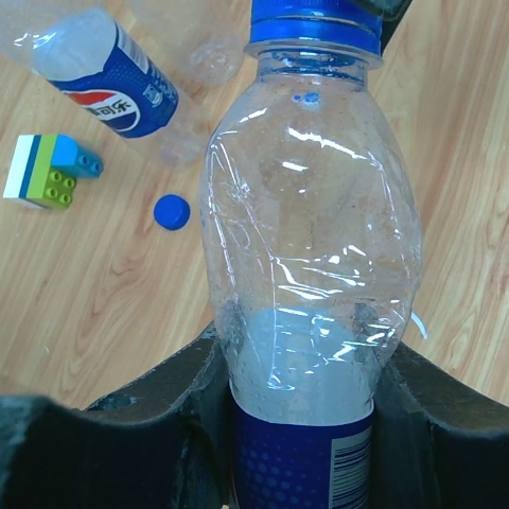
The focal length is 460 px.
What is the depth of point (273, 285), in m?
0.09
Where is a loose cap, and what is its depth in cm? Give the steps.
Position in the image: (171, 212)
Edge pixels: (154, 212), (190, 212)
Apparent size = 190 - 154 = 36 px
Physical size: about 3.2 cm
Distance from the camera = focal length * physical size / apparent size = 460 * 3.2 / 36 = 40.9 cm
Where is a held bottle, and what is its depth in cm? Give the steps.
Position in the image: (310, 266)
Edge pixels: (205, 254), (421, 254)
Apparent size = 421 - 205 = 216 px
Physical size: about 4.7 cm
Distance from the camera = focal length * physical size / apparent size = 460 * 4.7 / 216 = 10.0 cm
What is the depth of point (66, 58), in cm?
26.9
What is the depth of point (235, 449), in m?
0.10
